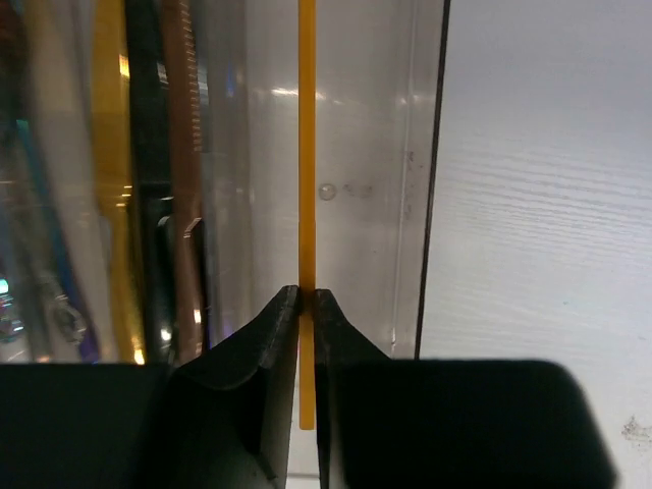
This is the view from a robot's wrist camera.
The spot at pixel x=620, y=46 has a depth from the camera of 17cm.
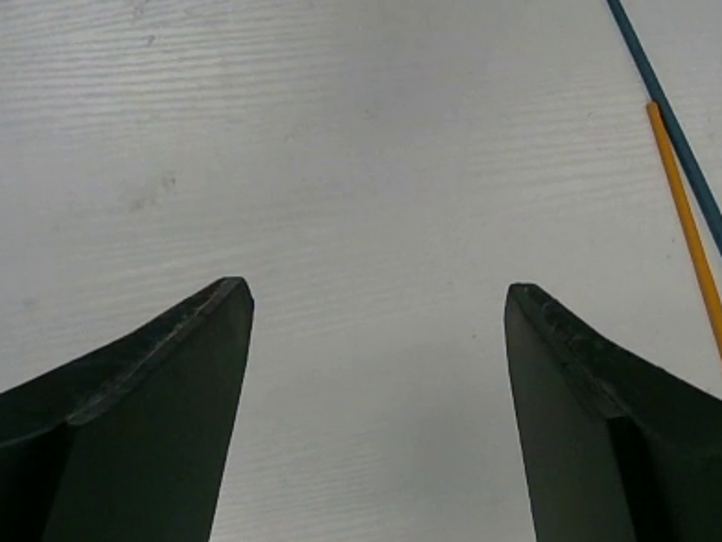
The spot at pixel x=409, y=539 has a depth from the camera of 33cm.
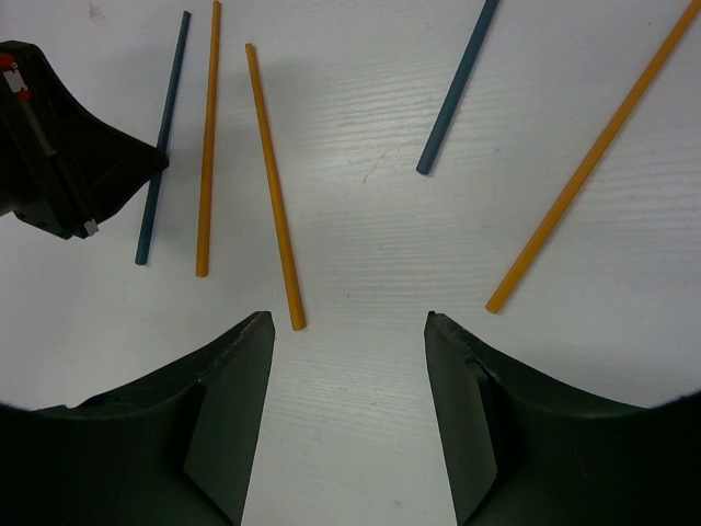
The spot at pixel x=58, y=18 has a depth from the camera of 36cm.
